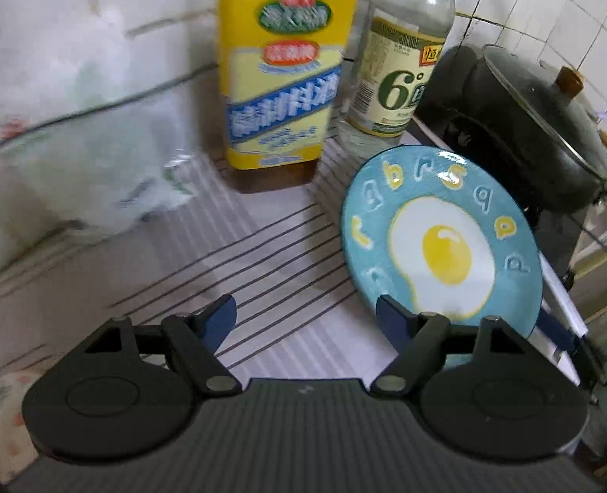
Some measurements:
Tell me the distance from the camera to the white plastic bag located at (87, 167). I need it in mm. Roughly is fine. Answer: 127
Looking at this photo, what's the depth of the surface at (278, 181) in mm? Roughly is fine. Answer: 223
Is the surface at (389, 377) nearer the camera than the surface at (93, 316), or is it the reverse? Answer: surface at (389, 377)
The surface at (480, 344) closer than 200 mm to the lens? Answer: yes
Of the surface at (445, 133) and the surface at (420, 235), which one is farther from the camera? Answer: surface at (445, 133)
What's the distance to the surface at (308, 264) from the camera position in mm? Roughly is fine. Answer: 209
